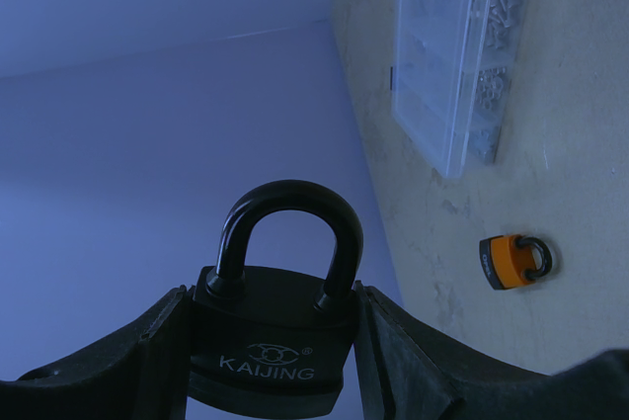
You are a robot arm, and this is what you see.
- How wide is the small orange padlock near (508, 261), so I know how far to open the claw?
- approximately 4.1 cm
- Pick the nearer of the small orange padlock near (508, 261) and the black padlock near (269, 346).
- the black padlock
